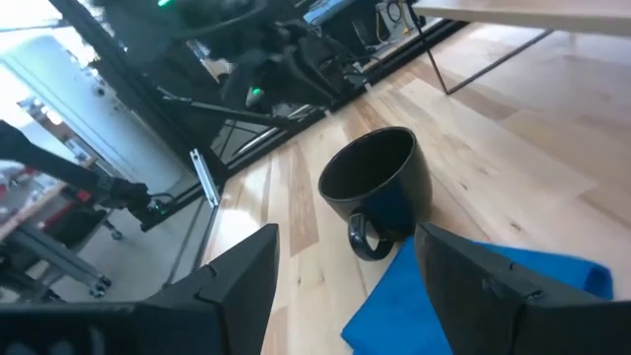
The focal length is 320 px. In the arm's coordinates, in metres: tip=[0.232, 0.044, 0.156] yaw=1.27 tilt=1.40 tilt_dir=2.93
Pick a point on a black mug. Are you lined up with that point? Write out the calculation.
Black mug: pixel (356, 185)
Where the gripper would land if lowered straight down: below the image
Gap right in the image ~ -0.033 m
Gap up in the image ~ 0.232 m
Image right, in the arm's axes = (cos(yaw), sin(yaw)) = (cos(1.27), sin(1.27)) = (0.296, 0.955)
Image up, in the arm's axes = (-sin(yaw), cos(yaw)) = (-0.955, 0.296)
Move = gap right * image right + gap up * image up = -0.033 * (0.296, 0.955) + 0.232 * (-0.955, 0.296) = (-0.231, 0.037) m
Target = tip + move = (0.232, 0.044) + (-0.231, 0.037) = (0.001, 0.081) m
Length of the move = sqrt((-0.231)**2 + 0.037**2) = 0.234 m
Lined up (within 0.02 m)? 0.234 >= 0.02, so no
